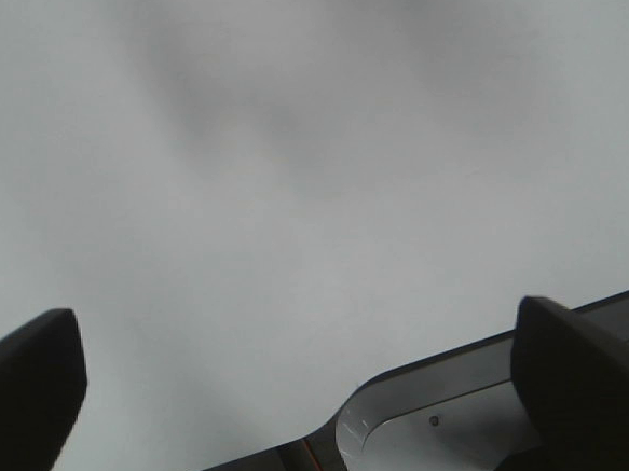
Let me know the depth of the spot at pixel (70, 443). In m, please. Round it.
0.29 m
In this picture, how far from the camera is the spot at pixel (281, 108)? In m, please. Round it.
0.23 m
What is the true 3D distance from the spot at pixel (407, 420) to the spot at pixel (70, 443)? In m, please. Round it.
0.30 m
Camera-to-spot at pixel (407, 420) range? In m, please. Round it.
0.50 m
